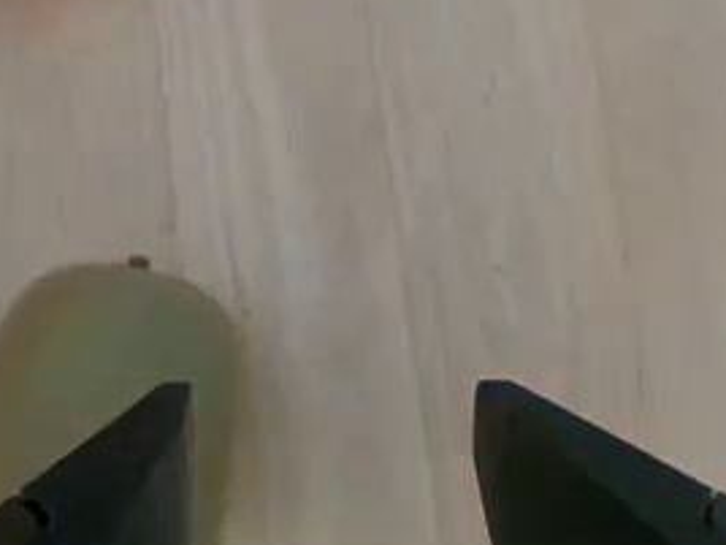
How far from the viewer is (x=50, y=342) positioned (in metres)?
0.15

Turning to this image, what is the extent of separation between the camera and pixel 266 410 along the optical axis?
0.18 meters

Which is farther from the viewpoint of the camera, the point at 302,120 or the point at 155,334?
the point at 302,120

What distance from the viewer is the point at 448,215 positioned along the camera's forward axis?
0.605 ft

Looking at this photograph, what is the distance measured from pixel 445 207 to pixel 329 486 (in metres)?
0.06

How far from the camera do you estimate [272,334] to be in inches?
7.06

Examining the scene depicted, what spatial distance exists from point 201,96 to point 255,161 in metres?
0.02

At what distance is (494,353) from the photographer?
0.18m

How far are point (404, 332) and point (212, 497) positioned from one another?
0.05 m

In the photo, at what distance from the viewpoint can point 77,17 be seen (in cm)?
18.5

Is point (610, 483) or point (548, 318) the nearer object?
point (610, 483)

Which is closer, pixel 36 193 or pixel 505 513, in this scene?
pixel 505 513

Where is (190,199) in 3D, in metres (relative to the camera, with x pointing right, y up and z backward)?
(-0.037, 0.015, -0.181)

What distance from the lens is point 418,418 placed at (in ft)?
0.59

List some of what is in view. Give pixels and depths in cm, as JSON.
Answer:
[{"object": "brown-green oval toy fruit", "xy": [93, 399], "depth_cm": 14.9}]

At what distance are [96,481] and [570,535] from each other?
4.3cm

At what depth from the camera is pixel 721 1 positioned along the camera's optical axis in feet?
0.63

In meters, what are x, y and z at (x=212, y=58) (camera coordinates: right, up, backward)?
(-0.033, 0.046, -0.185)
